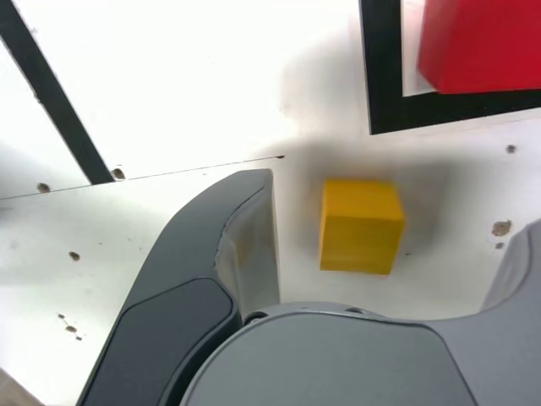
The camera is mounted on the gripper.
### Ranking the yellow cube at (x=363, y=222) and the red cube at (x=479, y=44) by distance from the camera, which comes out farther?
The yellow cube.

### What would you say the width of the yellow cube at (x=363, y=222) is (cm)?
4.2 centimeters.

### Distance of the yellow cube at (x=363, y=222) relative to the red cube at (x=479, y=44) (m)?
0.089 meters.

